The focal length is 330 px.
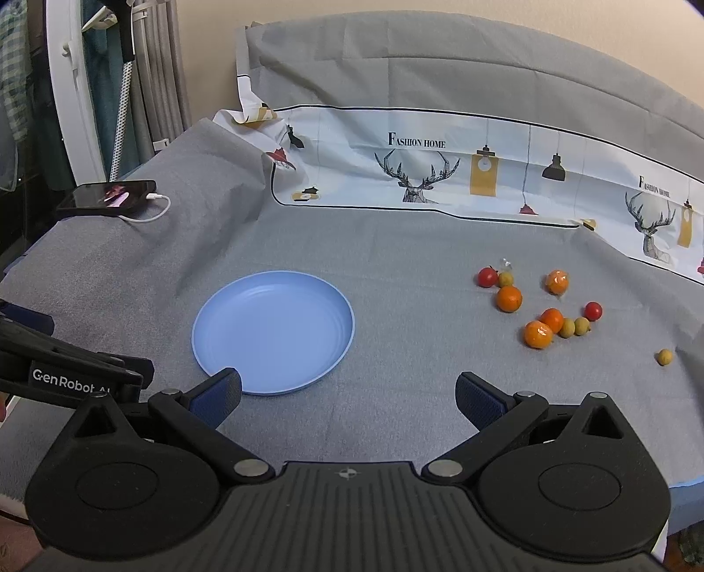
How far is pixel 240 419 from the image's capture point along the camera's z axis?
12.39 inches

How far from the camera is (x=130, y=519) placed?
35 millimetres

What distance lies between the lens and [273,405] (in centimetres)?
32.8

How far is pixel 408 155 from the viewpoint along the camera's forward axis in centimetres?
67.4

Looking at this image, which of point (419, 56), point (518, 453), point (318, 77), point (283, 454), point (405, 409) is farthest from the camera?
point (318, 77)

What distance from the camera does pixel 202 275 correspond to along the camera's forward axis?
0.456 metres

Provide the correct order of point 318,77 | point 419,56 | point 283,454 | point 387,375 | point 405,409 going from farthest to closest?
1. point 318,77
2. point 419,56
3. point 387,375
4. point 405,409
5. point 283,454

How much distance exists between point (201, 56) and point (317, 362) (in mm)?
1069

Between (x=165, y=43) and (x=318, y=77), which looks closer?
(x=318, y=77)

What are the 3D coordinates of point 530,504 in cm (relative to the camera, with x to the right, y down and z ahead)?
(3.1, 3.6, 4.2)

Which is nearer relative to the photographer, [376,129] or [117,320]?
[117,320]

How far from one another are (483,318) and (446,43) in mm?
576

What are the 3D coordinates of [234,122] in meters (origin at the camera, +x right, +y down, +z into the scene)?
(-0.226, -0.338, 0.554)

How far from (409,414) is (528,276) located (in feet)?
1.069

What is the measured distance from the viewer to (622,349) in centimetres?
36.2

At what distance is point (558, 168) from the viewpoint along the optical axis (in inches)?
23.05

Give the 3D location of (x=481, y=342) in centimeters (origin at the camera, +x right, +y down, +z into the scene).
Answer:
(16.8, 6.0, 39.4)

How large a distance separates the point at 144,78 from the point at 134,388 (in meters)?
0.904

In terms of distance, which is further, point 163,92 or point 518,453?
point 163,92

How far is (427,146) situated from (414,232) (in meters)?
0.230

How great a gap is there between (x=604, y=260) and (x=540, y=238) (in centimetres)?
14.2

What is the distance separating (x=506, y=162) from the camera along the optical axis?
624 millimetres

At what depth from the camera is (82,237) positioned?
30.0 cm
